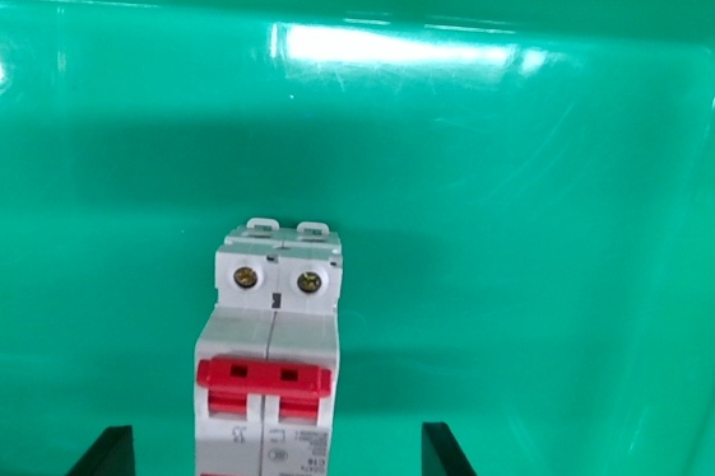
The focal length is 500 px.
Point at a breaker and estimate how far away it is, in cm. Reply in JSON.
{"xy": [265, 357], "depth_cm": 12.7}
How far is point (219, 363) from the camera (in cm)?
12.5
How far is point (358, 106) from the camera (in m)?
0.17
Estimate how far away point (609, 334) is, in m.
0.19
